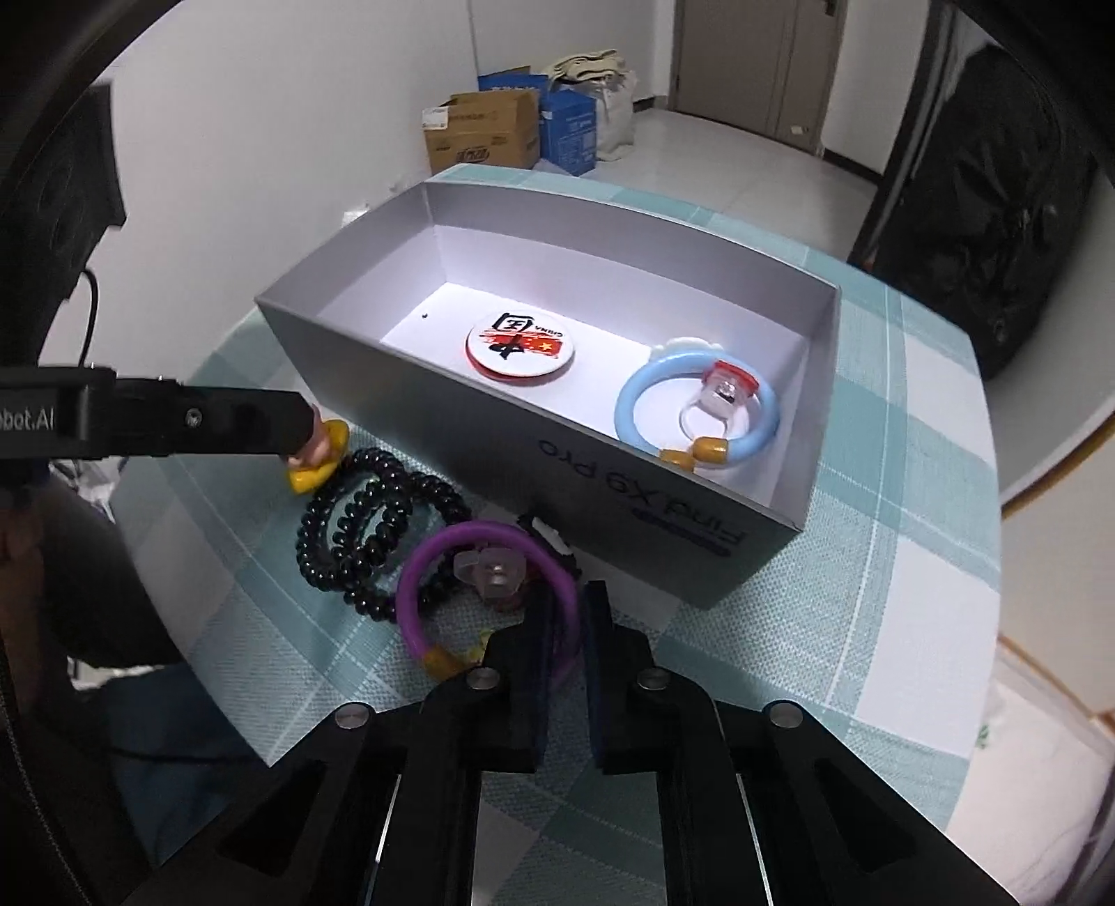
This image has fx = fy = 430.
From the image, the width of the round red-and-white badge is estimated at 4.2 cm.
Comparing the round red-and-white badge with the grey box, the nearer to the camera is the grey box.
